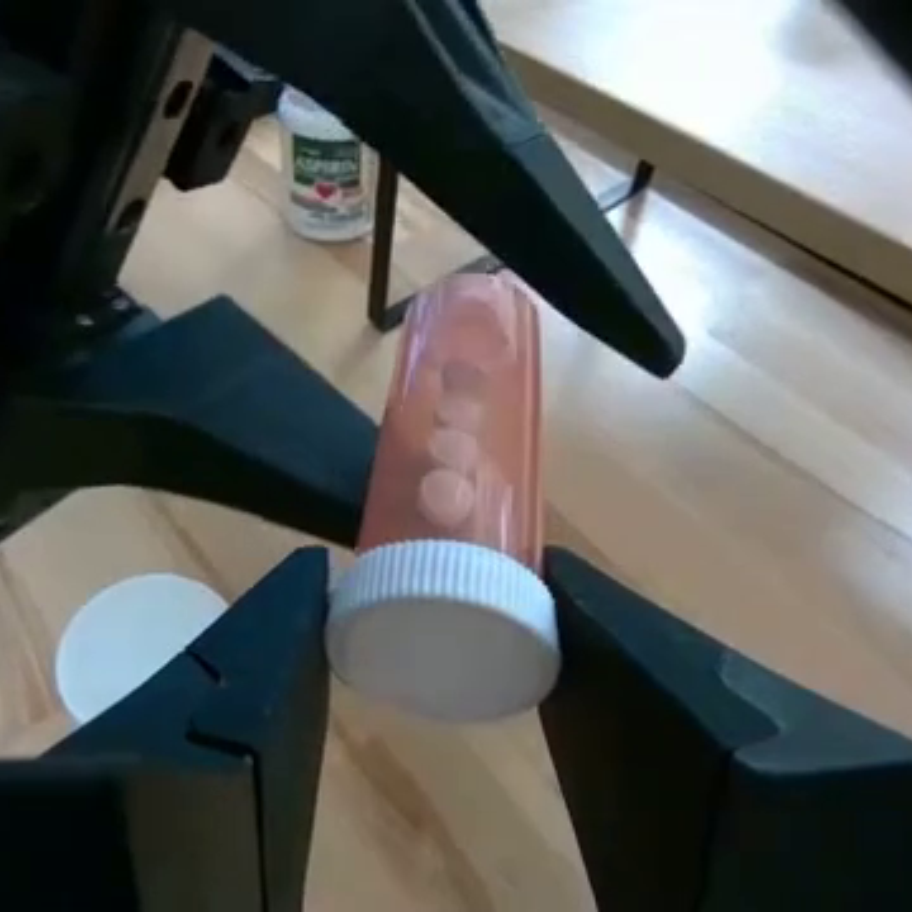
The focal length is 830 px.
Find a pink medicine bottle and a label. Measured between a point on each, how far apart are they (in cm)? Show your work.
Pink medicine bottle: at (439, 632), depth ≈ 8.1 cm
Label: at (328, 160), depth ≈ 37.7 cm
Offset in the image plane ≈ 15.2 cm
Depth offset = 37.7 - 8.1 = 29.6 cm
Straight-line distance = √(offset in the image plane² + depth offset²) = √(15.2² + 29.6²) = 33.3 cm
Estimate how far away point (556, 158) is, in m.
0.099
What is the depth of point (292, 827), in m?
0.076
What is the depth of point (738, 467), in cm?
32.7
